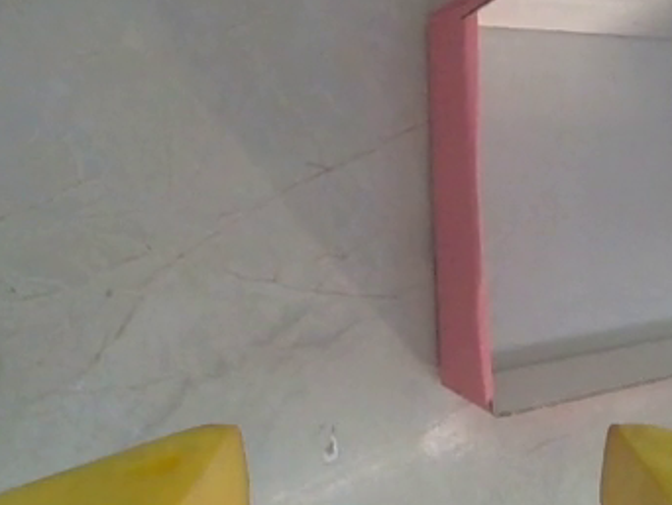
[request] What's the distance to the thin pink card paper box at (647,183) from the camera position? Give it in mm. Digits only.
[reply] 320
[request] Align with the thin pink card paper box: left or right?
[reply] right
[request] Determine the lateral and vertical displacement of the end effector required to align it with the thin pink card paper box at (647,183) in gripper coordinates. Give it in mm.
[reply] 94 right, then 71 down
